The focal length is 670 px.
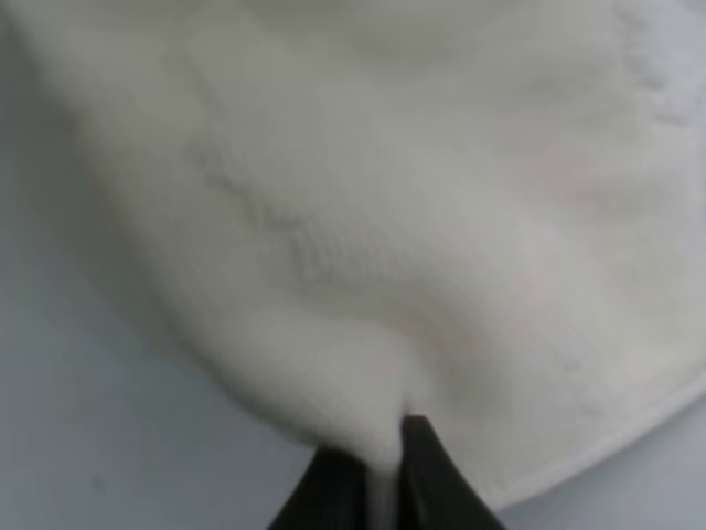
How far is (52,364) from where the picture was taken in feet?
0.473

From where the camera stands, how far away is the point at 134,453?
15.1 centimetres

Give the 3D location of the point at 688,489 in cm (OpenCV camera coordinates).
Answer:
(8.3, 5.5, 16.9)

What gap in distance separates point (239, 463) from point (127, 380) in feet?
0.103

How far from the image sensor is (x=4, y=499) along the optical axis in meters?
0.150

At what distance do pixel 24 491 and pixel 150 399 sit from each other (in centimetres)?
3.5

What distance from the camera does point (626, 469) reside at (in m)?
0.164

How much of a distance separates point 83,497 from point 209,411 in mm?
34

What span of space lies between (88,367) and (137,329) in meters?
0.013

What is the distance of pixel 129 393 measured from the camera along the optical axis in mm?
148

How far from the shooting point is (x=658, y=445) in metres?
0.163

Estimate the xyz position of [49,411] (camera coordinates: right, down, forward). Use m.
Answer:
(-0.066, 0.031, 0.147)

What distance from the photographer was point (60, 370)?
145 millimetres

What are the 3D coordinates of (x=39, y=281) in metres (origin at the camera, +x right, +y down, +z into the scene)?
(-0.065, 0.003, 0.140)

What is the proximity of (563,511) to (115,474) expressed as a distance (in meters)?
0.105

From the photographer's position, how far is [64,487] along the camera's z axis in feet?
0.495

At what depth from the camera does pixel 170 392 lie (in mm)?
149
